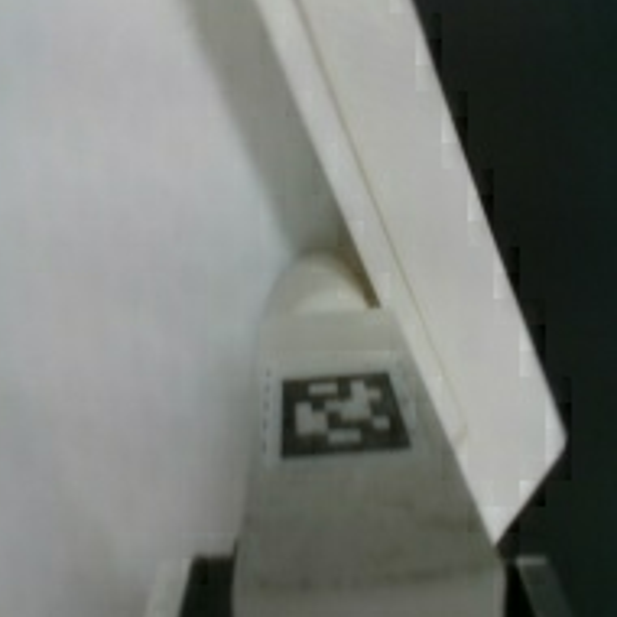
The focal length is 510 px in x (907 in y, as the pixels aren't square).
From the look of it, the spot at (x=82, y=40) is 133mm from the camera.
Along the camera's viewing axis, the spot at (x=566, y=293) is 159mm out.
The spot at (x=576, y=212) and the spot at (x=160, y=228) sit about 122mm from each other.
The distance of the spot at (x=186, y=271) from the spot at (x=82, y=40) is about 42mm.
The camera sees the spot at (x=209, y=128) at a depth of 139mm.
The camera's distance to the spot at (x=160, y=228) comes out to 141mm.
Comparing how far the spot at (x=576, y=212) and the spot at (x=423, y=76) are from the camera, the farther is the spot at (x=576, y=212).
